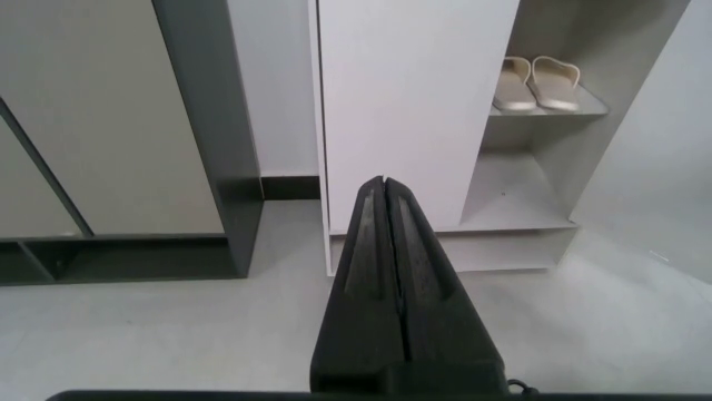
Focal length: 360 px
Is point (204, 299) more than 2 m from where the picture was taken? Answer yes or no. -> no
